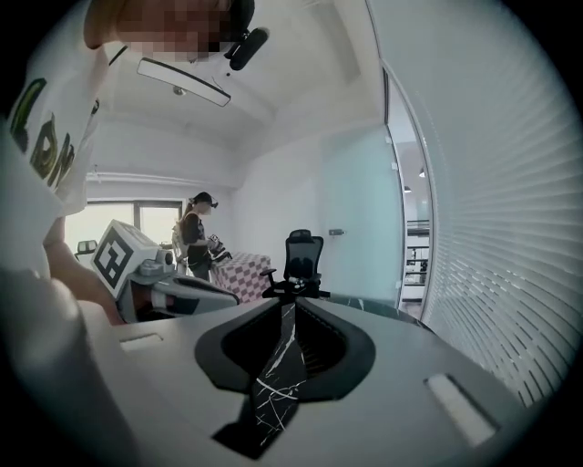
Operator: Compute the depth of the spot at pixel (255,159) in camera coordinates. Report lengths in m.
Robot: About 2.49 m.
Operator: By what amount is the spot at pixel (412,218) deeper than the spot at pixel (347,228) in m?
Robot: About 2.53 m.
Operator: Does the spot at pixel (406,169) fall at a range of less than 1.1 m from the camera?
Robot: No.
Operator: So how far away from us is the spot at pixel (245,204) in this picture in m?
Robot: About 2.69 m.
Operator: Where along the depth axis is the spot at pixel (340,188), counting from the camera in m?
Robot: About 1.68 m.
Operator: What distance separates the spot at pixel (360,264) from the camera in m?
Robot: About 1.62 m.
